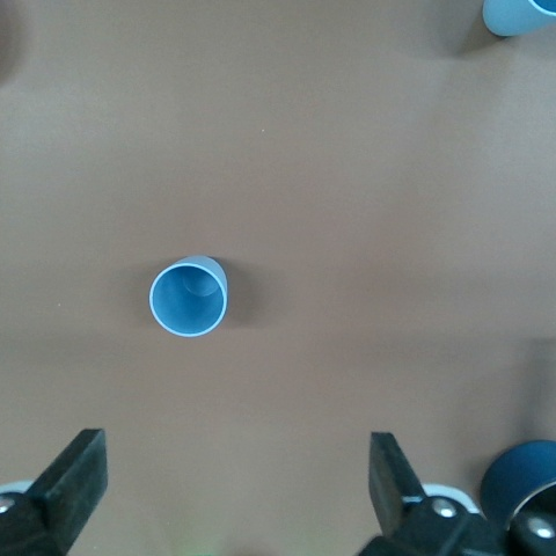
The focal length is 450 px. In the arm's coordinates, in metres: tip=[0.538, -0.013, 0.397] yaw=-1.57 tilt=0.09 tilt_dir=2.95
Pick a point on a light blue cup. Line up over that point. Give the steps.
Light blue cup: pixel (190, 290)
Where the gripper would land: (265, 262)
Gap right in the image ≈ -0.094 m
Gap up in the image ≈ -0.034 m
Image right, in the arm's axes = (cos(yaw), sin(yaw)) = (cos(-1.57), sin(-1.57)) = (0.001, -1.000)
Image up, in the arm's axes = (-sin(yaw), cos(yaw)) = (1.000, 0.001)
Move = gap right × image right + gap up × image up = -0.094 × (0.001, -1.000) + (-0.034) × (1.000, 0.001) = (-0.034, 0.094) m
Goal = tip + move = (0.538, -0.013) + (-0.034, 0.094) = (0.504, 0.081) m
Length of the move = √((-0.034)² + 0.094²) = 0.100 m
Lined up before the move (within 0.02 m)? 0.100 ≥ 0.02, so no
